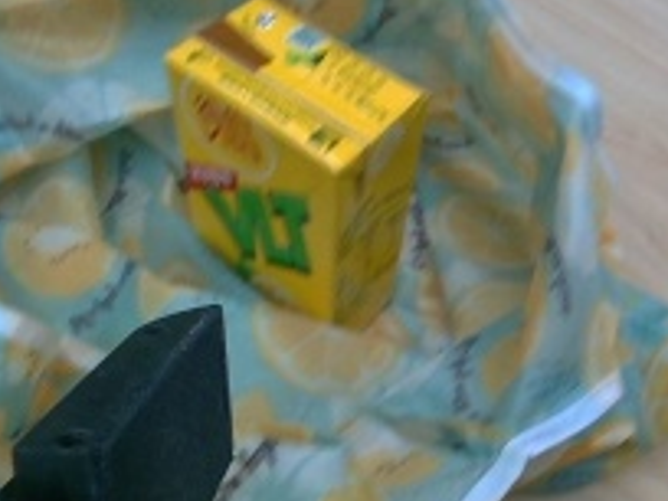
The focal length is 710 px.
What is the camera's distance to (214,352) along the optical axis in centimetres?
9.7

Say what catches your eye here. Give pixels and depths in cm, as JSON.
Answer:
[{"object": "carton", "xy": [293, 155], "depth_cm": 19.0}]

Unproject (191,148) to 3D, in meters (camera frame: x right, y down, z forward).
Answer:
(-0.042, -0.030, 0.223)

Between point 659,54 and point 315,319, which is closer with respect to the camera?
point 315,319

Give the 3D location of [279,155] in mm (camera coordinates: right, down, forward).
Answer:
(-14, -25, 194)

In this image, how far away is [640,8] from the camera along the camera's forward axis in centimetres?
42.0

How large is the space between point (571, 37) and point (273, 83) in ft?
0.859

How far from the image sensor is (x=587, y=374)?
0.203 meters

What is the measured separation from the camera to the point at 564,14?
41.2cm

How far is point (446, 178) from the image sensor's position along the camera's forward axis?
0.295 meters

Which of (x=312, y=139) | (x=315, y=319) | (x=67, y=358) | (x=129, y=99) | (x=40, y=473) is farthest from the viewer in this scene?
(x=129, y=99)

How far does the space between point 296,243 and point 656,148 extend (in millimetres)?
219

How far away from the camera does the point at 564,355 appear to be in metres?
0.209

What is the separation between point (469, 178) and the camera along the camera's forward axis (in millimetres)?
290

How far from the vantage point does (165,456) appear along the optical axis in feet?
0.263

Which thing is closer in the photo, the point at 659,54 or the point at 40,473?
the point at 40,473

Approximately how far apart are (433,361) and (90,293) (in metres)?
0.119

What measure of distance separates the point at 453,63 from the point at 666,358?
13.6 cm
